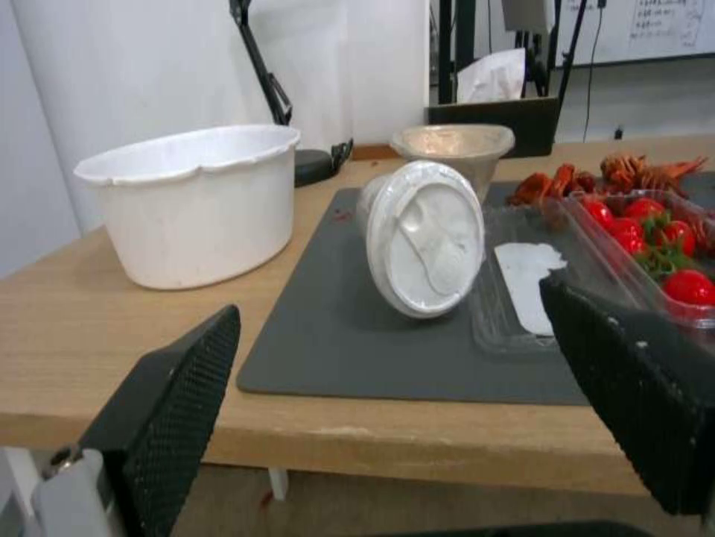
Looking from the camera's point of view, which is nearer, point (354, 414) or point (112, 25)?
point (354, 414)

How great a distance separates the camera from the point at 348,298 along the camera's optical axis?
1.034ft

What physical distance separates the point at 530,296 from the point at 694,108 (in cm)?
315.6

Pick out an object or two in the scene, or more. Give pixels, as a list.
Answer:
- clear cup (423, 240)

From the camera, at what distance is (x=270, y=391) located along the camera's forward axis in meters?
0.23

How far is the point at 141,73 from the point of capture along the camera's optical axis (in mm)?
811

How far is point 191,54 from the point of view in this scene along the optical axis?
78.7 centimetres

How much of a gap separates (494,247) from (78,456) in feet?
1.14

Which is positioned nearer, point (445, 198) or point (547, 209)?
point (445, 198)

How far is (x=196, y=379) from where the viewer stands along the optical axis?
0.289ft

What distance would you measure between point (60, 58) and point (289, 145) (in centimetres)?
80.1

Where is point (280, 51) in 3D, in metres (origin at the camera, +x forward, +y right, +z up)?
(0.765, -0.159, 0.348)

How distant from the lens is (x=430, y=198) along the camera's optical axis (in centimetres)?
24.9

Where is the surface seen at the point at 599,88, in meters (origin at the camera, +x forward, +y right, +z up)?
(2.436, 1.652, 0.927)

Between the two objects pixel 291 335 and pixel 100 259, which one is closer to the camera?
pixel 291 335

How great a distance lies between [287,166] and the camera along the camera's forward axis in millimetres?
380

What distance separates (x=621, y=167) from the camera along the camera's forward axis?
1.508ft

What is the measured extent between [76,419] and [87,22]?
83.8cm
